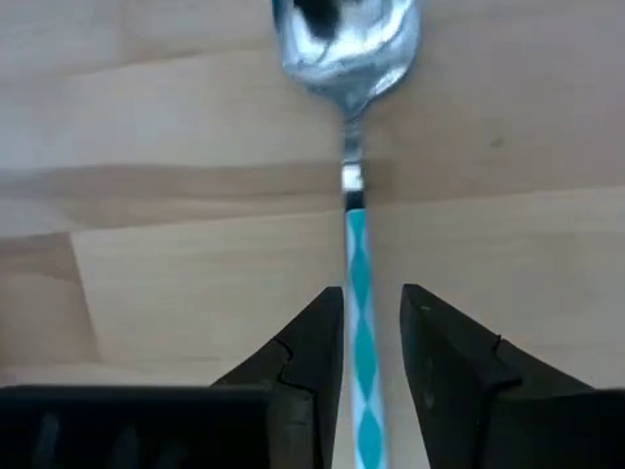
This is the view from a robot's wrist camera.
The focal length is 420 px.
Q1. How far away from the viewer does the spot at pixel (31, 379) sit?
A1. 15.5 cm

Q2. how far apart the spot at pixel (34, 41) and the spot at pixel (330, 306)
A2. 11.9 cm

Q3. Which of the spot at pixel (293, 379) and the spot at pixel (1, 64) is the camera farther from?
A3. The spot at pixel (1, 64)

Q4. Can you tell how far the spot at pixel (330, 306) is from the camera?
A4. 9.2 cm

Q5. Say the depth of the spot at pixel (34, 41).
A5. 12.8 cm

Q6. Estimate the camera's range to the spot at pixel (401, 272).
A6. 12.6 cm

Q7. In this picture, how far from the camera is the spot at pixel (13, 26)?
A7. 12.8 cm

